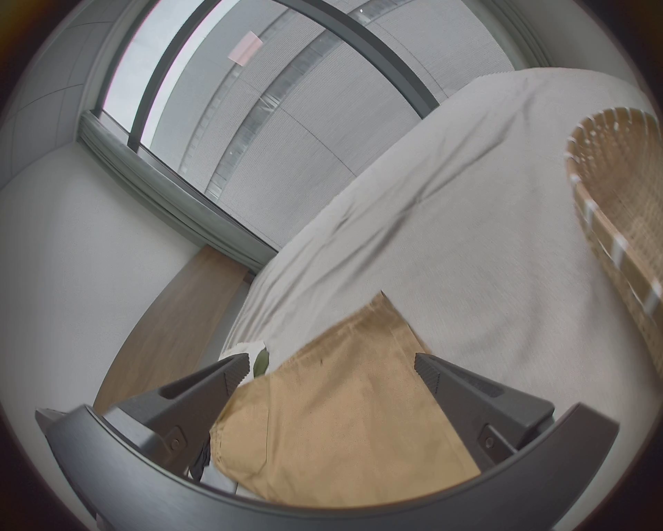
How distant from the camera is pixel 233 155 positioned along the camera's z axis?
0.965m

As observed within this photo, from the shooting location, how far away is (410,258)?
0.820 feet

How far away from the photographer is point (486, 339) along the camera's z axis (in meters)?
0.115

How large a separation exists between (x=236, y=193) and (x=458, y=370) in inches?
54.17

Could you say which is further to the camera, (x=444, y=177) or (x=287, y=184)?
(x=287, y=184)

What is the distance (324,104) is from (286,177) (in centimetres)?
49.2

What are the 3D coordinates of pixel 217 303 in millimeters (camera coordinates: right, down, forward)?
(-721, 235, 1017)

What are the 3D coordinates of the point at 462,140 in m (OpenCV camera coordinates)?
(0.305, -0.290, 0.301)

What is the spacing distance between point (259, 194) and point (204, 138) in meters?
0.570

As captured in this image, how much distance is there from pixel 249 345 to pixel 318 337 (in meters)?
0.310

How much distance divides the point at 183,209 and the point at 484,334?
58.94 inches

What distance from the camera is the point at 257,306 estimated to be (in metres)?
0.763

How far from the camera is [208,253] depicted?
1166 millimetres

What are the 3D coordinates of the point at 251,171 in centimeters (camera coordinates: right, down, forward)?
(-51.6, -61.1, 102.6)

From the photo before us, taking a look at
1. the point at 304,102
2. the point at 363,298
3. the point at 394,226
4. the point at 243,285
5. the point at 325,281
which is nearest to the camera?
the point at 363,298

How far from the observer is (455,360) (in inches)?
4.98

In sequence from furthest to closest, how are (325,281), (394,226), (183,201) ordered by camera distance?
1. (183,201)
2. (325,281)
3. (394,226)

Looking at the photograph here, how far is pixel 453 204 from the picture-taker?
235 millimetres

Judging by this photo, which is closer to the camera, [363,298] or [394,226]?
[363,298]

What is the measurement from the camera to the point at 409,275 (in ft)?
0.762

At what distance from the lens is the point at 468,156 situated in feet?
0.851

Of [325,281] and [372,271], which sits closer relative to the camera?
[372,271]

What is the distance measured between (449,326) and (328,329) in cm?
18.9
